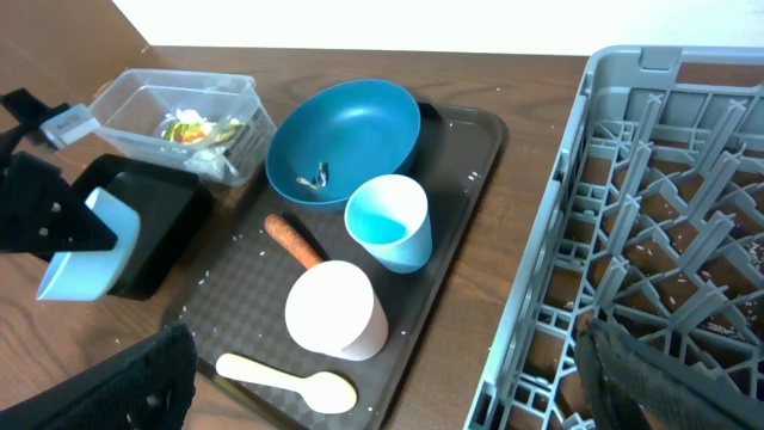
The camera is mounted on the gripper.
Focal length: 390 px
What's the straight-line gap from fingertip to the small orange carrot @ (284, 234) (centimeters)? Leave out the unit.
37.0
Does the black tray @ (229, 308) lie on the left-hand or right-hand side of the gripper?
left
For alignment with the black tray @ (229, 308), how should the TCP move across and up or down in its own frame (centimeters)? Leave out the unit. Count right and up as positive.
-17.3, -21.4
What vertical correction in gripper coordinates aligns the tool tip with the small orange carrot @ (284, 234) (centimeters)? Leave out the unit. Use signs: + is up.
-13.8
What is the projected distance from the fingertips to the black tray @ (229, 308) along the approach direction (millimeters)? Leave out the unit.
286
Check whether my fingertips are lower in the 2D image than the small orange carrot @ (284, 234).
yes
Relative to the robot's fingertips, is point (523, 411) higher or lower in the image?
lower
